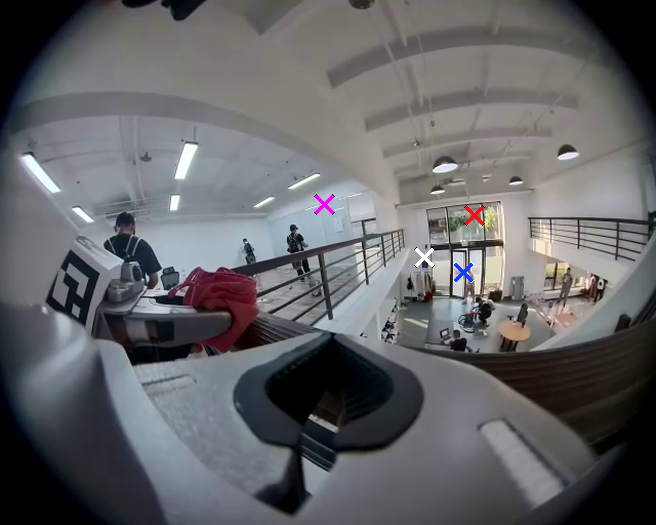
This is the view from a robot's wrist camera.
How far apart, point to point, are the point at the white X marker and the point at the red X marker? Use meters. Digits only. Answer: 2.94
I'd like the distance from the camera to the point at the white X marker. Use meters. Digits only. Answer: 6.45
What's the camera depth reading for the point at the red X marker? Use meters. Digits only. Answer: 5.23
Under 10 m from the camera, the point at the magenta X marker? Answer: Yes.
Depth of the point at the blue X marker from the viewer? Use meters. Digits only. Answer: 5.84
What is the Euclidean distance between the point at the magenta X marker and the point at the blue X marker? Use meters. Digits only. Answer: 6.80
